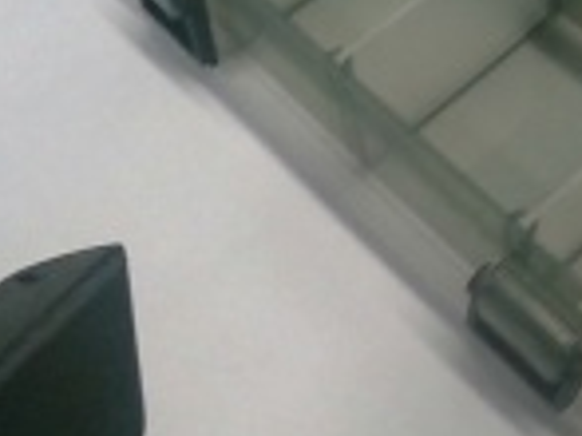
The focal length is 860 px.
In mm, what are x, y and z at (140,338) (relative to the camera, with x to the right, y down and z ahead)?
(-32, 26, 194)

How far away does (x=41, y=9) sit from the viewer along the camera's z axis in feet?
0.792

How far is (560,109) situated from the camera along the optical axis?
198mm

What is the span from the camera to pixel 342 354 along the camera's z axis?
18.3 centimetres

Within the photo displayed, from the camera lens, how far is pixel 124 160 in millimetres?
216

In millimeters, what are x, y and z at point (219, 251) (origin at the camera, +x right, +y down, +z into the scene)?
(-15, 8, 200)

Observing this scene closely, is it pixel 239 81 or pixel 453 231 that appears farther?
pixel 239 81

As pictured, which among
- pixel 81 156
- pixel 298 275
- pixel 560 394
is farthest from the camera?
pixel 81 156

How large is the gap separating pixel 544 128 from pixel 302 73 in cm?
6.0

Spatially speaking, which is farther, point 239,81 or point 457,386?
point 239,81

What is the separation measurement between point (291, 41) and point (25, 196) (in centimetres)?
8.1

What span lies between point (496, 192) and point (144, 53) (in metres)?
0.097

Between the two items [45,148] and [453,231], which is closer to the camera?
[453,231]

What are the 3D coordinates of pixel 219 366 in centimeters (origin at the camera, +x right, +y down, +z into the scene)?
(-1.4, 3.2, 18.8)

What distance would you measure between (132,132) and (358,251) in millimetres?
65

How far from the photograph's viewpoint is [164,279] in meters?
0.199

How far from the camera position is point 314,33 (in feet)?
0.721

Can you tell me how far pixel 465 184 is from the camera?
148mm

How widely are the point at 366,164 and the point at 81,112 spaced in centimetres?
7.5

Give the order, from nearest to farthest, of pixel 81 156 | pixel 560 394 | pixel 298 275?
pixel 560 394 → pixel 298 275 → pixel 81 156

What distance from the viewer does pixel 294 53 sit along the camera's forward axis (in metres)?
0.176

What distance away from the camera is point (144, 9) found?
9.26 inches

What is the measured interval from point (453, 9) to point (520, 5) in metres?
0.027
